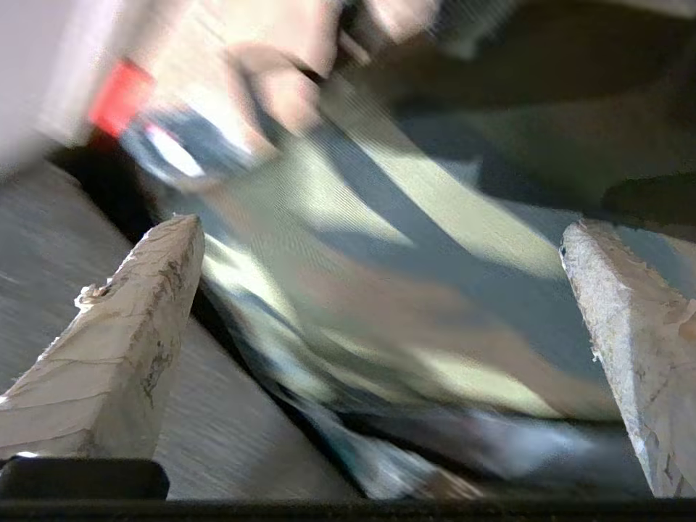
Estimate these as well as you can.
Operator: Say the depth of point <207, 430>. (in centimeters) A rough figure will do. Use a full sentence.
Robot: The camera is separated from point <207, 430> by 67 centimetres.
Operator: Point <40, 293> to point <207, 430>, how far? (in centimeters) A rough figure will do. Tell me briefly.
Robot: Straight-line distance, point <40, 293> to point <207, 430>: 29 centimetres.
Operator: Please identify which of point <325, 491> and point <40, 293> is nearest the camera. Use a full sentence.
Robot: Looking at point <325, 491> and point <40, 293>, the camera sits closer to point <40, 293>.
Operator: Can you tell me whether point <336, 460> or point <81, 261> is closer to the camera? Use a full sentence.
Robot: From the camera's viewpoint, the closer of point <336, 460> and point <81, 261> is point <81, 261>.
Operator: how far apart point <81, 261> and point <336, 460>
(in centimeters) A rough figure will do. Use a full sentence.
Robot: Point <81, 261> and point <336, 460> are 51 centimetres apart.
